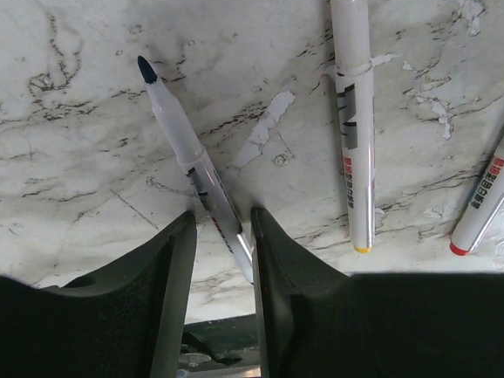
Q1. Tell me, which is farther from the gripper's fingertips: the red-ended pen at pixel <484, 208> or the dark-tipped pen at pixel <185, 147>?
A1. red-ended pen

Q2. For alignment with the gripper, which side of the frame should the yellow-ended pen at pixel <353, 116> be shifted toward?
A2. left

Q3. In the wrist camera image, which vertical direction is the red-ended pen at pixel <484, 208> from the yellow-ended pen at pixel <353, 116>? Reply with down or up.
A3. down

